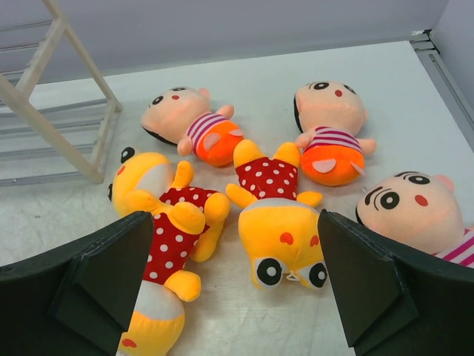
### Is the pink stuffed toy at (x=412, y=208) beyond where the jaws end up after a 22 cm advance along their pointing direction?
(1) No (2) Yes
1

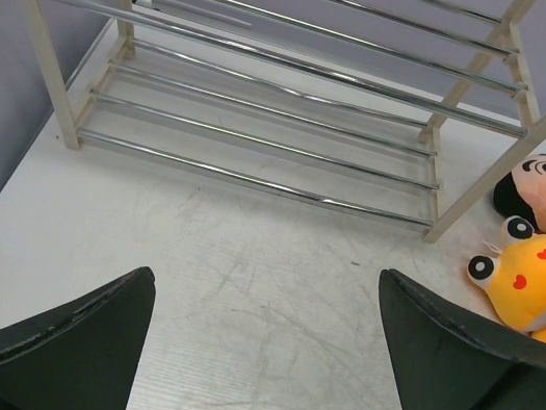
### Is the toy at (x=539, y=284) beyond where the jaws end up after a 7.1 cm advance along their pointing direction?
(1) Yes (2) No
1

